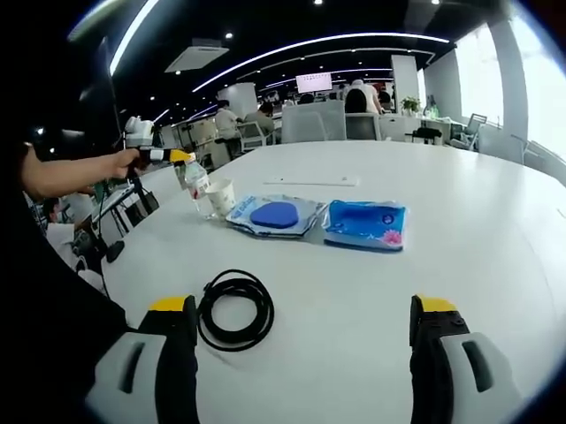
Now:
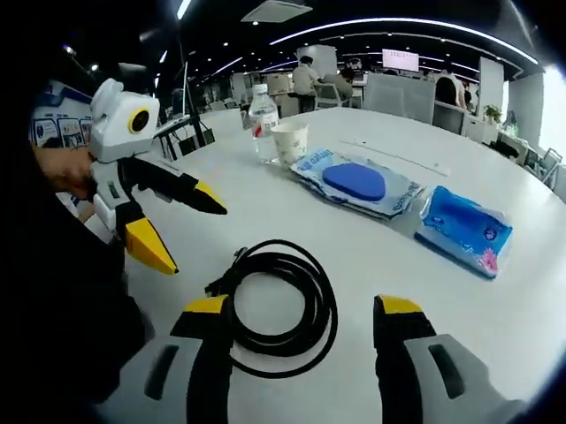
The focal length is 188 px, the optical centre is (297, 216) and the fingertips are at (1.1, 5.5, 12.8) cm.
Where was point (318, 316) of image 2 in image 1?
[263, 312]
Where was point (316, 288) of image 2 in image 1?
[261, 295]
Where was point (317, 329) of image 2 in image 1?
[263, 319]
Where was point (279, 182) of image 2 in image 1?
[220, 232]
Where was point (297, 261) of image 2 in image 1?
[244, 281]
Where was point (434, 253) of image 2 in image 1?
[343, 249]
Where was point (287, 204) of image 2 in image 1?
[229, 247]
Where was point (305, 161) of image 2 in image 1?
[236, 210]
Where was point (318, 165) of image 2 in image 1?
[246, 211]
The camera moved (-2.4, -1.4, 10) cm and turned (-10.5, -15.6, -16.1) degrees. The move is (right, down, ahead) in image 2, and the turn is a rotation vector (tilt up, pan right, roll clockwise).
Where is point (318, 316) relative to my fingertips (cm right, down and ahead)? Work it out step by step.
In image 1: (263, 312)
Lens distortion: significant, but it mostly cancels in the depth
With the camera's turn undone = (263, 312) rotated by (10.5, 15.6, 16.1) degrees = (296, 265)
Parallax in y = 265 − 316 = -51 px
Pixels from centre = 265 − 216 = 49 px
Depth = (focal length × move down − pixels from centre × move ahead) / parallax = (188 × (-1.4) − 49 × 10) / (-51) = (-263.2 − 490) / (-51) = -753.2 / (-51) = 14.8 cm
Right of the camera ≈ 1.8 cm
Down from the camera ≈ 8.9 cm
From the fingertips = (right, down, depth) − fingertips = (1.8, 8.9, 14.8) − (1.1, 5.5, 12.8) = (0.7, 3.4, 2.0) cm
Between the fingers? no
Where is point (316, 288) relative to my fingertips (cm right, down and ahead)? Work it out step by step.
In image 1: (261, 295)
Lens distortion: small
With the camera's turn undone = (261, 295) rotated by (10.5, 15.6, 16.1) degrees = (298, 251)
Parallax in y = 251 − 288 = -37 px
Pixels from centre = 251 − 216 = 35 px
Depth = (focal length × move down − pixels from centre × move ahead) / parallax = (188 × (-1.4) − 35 × 10) / (-37) = (-263.2 − 350) / (-37) = -613.2 / (-37) = 16.6 cm
Right of the camera ≈ 1.7 cm
Down from the camera ≈ 6.8 cm
From the fingertips = (right, down, depth) − fingertips = (1.7, 6.8, 16.6) − (1.1, 5.5, 12.8) = (0.6, 1.3, 3.8) cm
Between the fingers? no
